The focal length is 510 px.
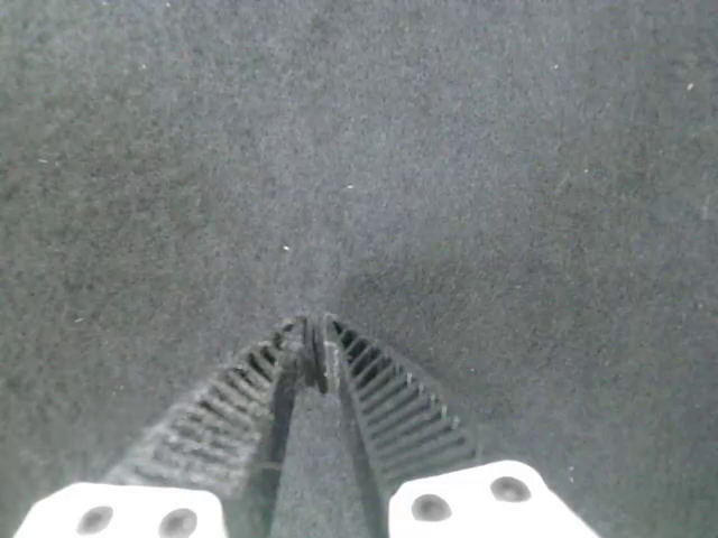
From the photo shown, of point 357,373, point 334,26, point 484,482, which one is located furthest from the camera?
point 334,26

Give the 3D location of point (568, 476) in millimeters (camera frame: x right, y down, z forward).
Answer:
(63, 63, 149)

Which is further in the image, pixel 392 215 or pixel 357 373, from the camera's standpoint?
pixel 392 215

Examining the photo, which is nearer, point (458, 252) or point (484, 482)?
point (484, 482)

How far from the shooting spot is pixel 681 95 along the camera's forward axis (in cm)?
14.2

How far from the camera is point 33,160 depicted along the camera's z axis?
145mm

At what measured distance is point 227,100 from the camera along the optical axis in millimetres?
143

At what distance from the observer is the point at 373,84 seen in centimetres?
14.3

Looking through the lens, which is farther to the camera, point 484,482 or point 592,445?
point 592,445

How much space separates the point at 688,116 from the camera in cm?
14.3

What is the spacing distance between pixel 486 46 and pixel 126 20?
0.100m

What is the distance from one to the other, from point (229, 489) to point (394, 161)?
0.315 ft

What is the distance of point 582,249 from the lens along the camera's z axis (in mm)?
145

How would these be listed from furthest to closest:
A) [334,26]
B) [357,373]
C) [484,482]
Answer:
[334,26] → [357,373] → [484,482]

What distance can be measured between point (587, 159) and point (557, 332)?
49 millimetres

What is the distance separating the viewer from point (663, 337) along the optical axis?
0.147 meters

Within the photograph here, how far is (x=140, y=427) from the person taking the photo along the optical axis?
0.149m

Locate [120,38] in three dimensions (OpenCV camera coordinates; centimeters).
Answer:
(-6.5, -6.2, 14.3)

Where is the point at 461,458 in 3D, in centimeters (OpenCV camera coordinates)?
(1.8, 3.2, 8.3)

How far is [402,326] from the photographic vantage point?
14.7 cm

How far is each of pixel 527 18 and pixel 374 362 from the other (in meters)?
0.104

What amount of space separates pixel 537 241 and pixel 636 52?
0.192 ft
